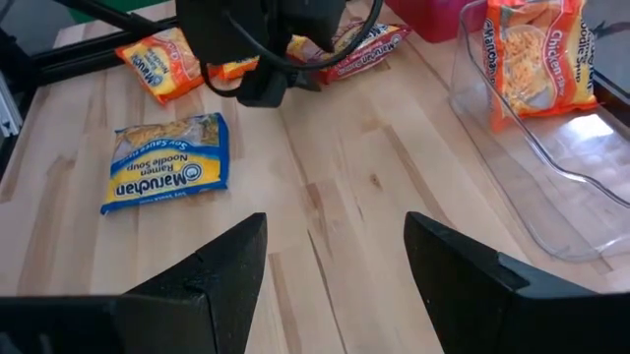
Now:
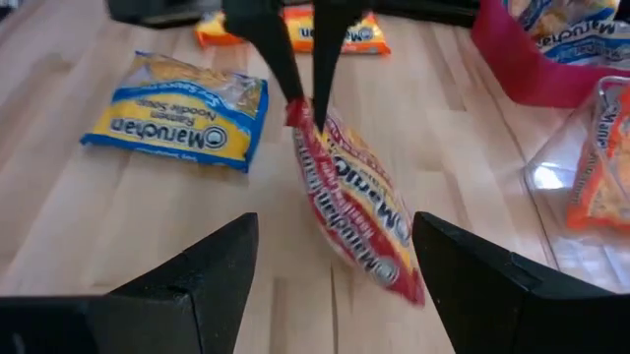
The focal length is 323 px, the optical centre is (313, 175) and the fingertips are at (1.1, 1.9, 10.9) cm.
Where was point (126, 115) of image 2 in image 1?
[124, 181]
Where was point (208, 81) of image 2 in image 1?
[173, 132]
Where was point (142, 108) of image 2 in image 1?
[133, 172]
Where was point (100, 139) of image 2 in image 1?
[113, 205]
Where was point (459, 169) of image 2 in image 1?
[393, 119]
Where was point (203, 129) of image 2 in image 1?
[181, 169]
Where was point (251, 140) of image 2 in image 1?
[221, 162]
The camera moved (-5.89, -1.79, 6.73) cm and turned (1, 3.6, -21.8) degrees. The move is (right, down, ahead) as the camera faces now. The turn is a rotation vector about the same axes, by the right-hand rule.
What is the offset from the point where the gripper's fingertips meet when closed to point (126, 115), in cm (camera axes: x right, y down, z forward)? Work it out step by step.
Match in image 1: (124, 181)
Lens distortion: small
With the camera's turn undone = (124, 181) rotated by (-1, -3.6, 21.8) degrees = (107, 110)
Shift in x = 107 - 126 = -19 px
Pixels from centre = 107 - 313 = -206 px
Depth = (focal length * move right - pixels from centre * move ahead) / shift = (323 * (-5.89) - (-206) * 6.73) / (-19) = (-1902.47 - (-1386.38)) / (-19) = -516.09 / (-19) = 27.2 cm
Right of the camera ≈ -15.9 cm
Down from the camera ≈ -5.2 cm
Offset = (right, down, depth) - fingertips = (-15.9, -5.2, 27.2) - (1.1, 1.9, 10.9) = (-17.0, -7.1, 16.3) cm
Between the fingers? no
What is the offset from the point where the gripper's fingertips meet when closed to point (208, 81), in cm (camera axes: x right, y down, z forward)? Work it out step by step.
Match in image 1: (173, 132)
Lens distortion: small
With the camera's turn undone = (173, 132) rotated by (-1, -3.6, 21.8) degrees = (175, 83)
Shift in x = 175 - 208 = -33 px
Pixels from centre = 175 - 313 = -138 px
Depth = (focal length * move right - pixels from centre * move ahead) / shift = (323 * (-5.89) - (-138) * 6.73) / (-33) = (-1902.47 - (-928.74)) / (-33) = -973.73 / (-33) = 29.5 cm
Right of the camera ≈ -9.6 cm
Down from the camera ≈ -8.7 cm
Offset = (right, down, depth) - fingertips = (-9.6, -8.7, 29.5) - (1.1, 1.9, 10.9) = (-10.7, -10.6, 18.6) cm
Between the fingers? no
